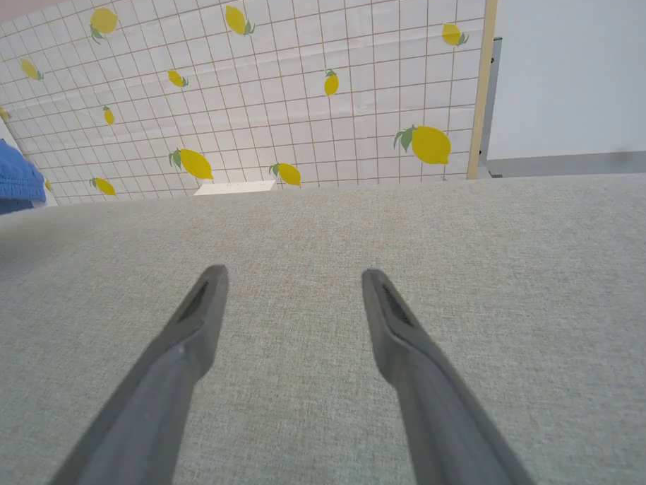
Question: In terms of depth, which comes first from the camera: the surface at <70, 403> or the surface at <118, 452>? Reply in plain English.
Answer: The nearer one is the surface at <118, 452>.

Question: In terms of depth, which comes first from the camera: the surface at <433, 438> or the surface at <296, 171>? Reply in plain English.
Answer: The nearer one is the surface at <433, 438>.

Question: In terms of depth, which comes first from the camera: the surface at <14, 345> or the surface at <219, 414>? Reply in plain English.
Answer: The nearer one is the surface at <219, 414>.

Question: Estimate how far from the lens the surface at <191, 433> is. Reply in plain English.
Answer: Estimated at 0.15 metres.

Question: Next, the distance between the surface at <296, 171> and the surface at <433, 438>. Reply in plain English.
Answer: About 0.84 metres.

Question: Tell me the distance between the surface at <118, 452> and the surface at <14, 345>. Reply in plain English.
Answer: It comes to 0.23 metres.

